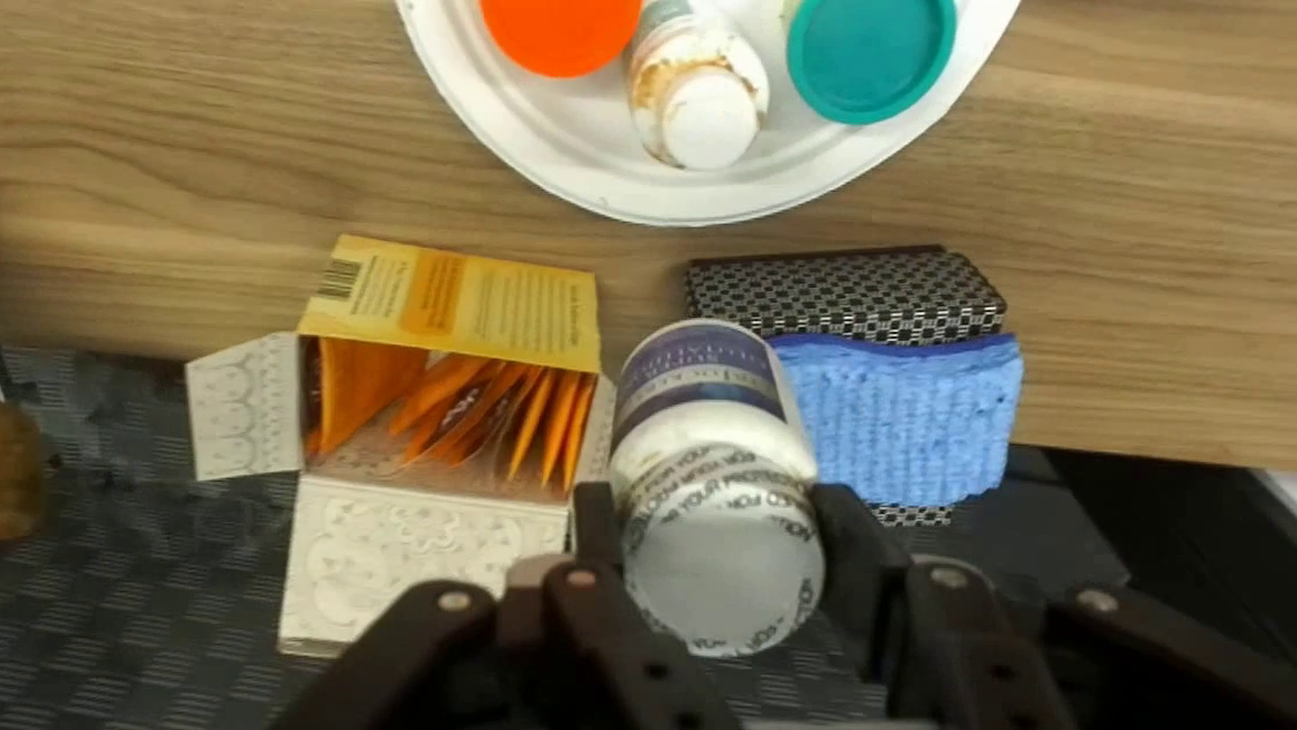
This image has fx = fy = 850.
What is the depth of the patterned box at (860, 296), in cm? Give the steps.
Physical size ≈ 11.7 cm
Opposite edges: (686, 296), (1000, 296)
Apparent size = 1000 − 686 = 314 px
Distance = focal length × physical size ÷ apparent size = 850 × 11.7 ÷ 314 = 31.7 cm
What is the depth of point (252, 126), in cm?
33.6
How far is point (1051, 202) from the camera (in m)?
0.352
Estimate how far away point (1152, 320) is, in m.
0.385
